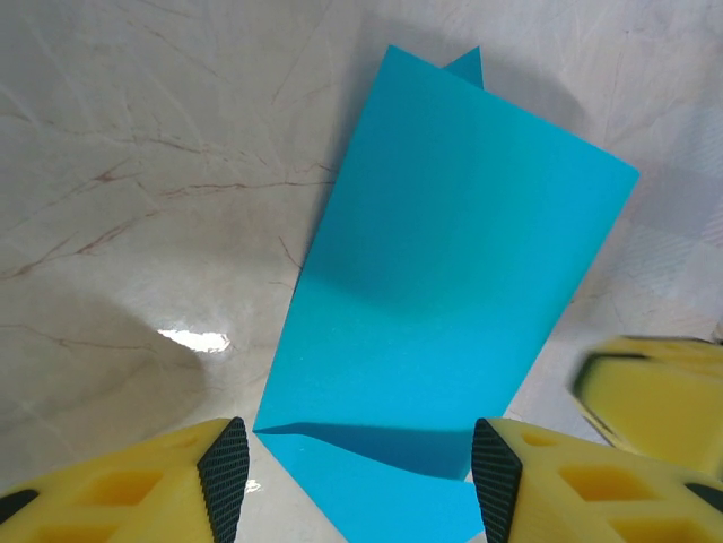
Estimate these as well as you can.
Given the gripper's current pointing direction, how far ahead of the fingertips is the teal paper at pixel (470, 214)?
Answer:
About 43 mm.
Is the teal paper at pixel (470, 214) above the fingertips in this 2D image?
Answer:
Yes.
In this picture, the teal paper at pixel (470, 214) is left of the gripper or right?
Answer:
Right.
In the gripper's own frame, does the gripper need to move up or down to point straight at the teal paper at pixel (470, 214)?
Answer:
Up.
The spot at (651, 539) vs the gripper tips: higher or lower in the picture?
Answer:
Lower.
